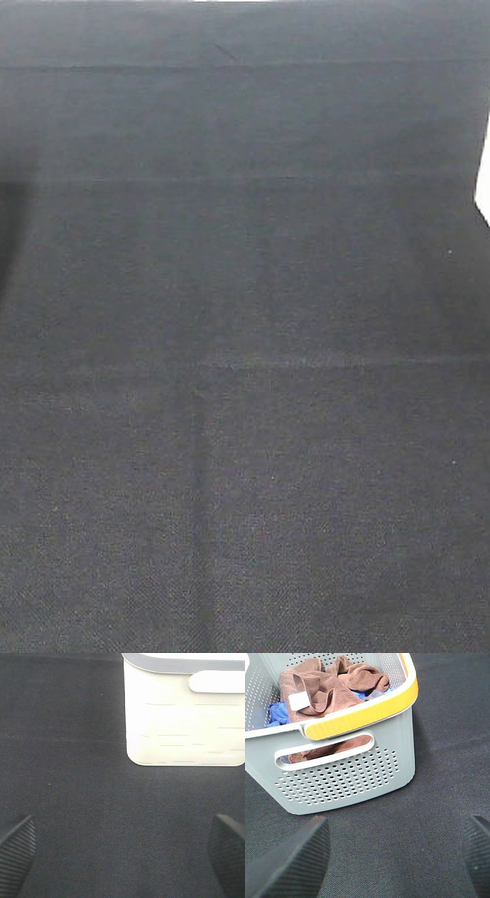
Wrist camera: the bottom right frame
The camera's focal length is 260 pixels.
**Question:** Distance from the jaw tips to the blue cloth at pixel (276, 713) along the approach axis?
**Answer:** Roughly 39.1 cm.

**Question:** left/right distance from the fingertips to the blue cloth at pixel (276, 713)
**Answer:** I'd say 21.8 cm to the left.

